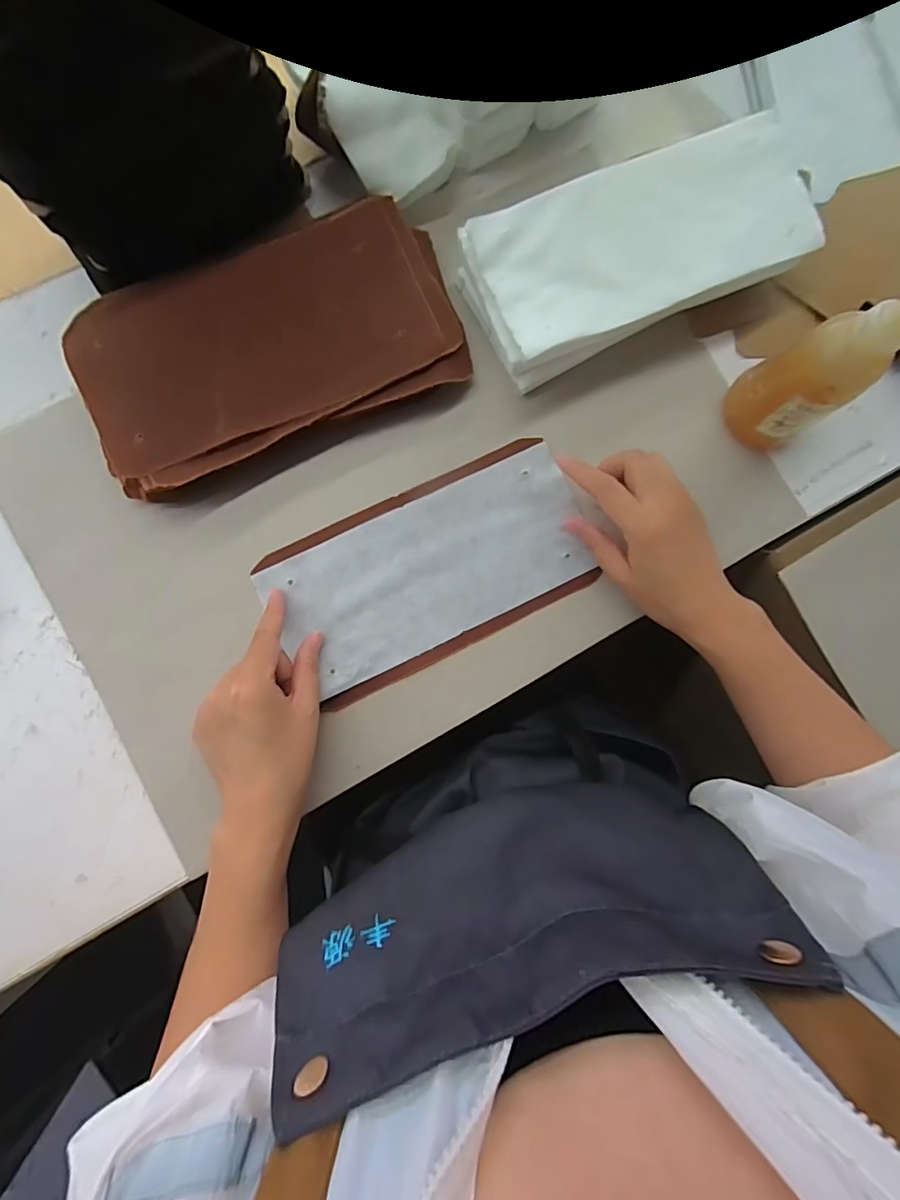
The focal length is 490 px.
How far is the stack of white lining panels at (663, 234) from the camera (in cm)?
38.7
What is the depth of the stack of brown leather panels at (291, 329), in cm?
37.3
